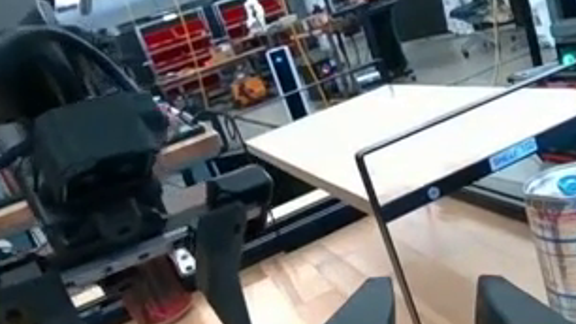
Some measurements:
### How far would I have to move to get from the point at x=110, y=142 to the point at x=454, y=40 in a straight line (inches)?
About 184 inches

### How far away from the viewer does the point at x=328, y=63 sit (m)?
About 4.82 meters

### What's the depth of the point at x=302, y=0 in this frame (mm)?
About 4919 millimeters

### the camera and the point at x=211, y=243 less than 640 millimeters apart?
Yes

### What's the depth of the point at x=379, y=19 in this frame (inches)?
About 190 inches

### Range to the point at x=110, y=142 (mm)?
About 300 millimeters

